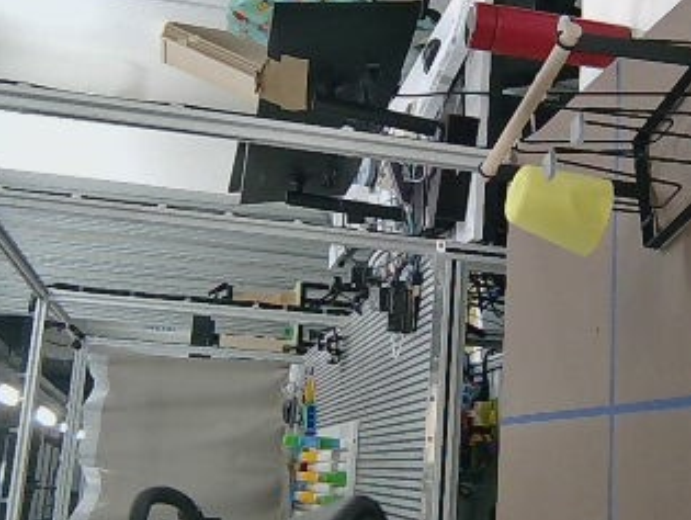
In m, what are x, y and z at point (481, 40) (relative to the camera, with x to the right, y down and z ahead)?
(0.183, -0.295, 1.346)

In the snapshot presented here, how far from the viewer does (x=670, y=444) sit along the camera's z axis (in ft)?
3.029

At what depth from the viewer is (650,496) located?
95.1 centimetres

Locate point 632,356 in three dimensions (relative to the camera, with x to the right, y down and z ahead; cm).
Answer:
(29.5, 9.9, 101.7)

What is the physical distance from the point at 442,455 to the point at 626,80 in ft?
3.621

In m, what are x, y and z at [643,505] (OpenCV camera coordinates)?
(0.291, 0.240, 0.966)

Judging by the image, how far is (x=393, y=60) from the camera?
2334 millimetres

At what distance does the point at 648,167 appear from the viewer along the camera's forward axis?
1.010 m

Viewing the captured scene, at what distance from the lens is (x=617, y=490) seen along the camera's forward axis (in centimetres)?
102.7

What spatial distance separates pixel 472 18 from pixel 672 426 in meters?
0.658

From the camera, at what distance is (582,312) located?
3.833 feet

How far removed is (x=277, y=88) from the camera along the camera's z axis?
2.347 metres

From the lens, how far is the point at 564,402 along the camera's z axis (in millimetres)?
1199

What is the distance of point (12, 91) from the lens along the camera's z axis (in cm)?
142.7
